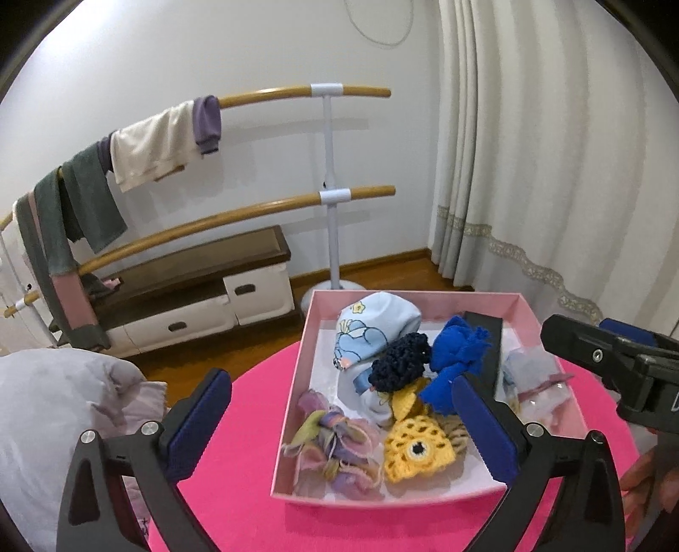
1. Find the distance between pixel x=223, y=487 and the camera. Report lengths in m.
It's about 0.177 m away.
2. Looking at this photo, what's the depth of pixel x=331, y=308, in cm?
Close to 34.7 cm.
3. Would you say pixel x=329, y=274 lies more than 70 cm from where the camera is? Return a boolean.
true
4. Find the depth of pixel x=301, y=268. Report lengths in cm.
136.2 cm or so.
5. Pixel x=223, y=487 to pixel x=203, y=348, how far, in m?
Best guess: 1.119 m.
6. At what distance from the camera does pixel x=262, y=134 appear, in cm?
91.6 cm or so.
